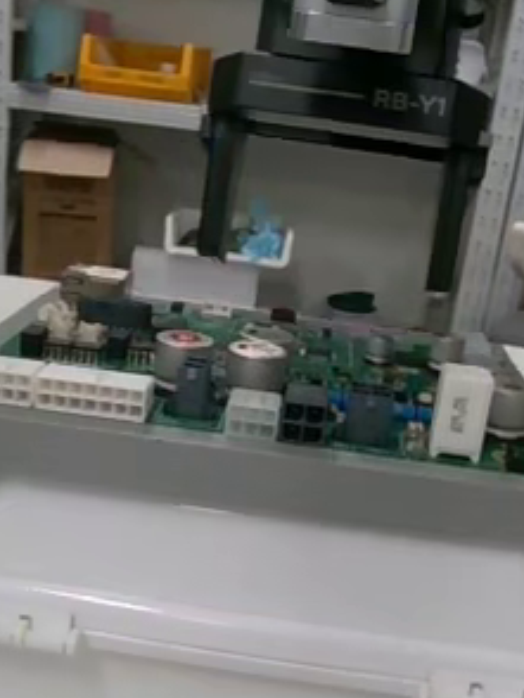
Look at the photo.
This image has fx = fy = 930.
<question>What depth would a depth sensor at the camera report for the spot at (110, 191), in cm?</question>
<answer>Somewhere near 270.0 centimeters.</answer>
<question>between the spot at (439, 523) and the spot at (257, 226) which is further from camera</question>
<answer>The spot at (257, 226) is further.</answer>
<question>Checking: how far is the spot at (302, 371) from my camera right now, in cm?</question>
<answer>It's 29.8 centimeters away.</answer>
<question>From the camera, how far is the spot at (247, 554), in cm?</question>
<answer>25.9 centimeters.</answer>
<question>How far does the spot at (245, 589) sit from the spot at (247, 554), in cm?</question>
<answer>The distance is about 1.0 centimeters.</answer>
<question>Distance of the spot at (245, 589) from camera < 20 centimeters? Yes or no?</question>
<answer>No</answer>
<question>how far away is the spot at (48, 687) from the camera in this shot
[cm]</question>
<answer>The camera is 27.8 centimeters from the spot at (48, 687).</answer>
